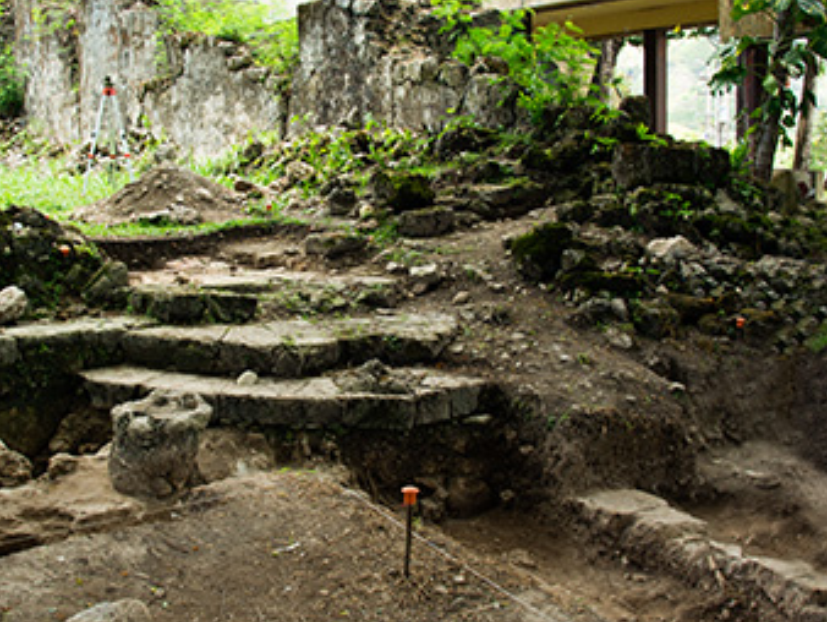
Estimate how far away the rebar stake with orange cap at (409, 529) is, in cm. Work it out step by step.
Opposite edges: (409, 484), (409, 578)
True size ~ 37.9 cm
Size in the image = 578 - 484 = 94 px
Focal length ~ 950 px
Depth = focal length * true size / size in the image = 950 * 37.9 / 94 = 383.0 cm
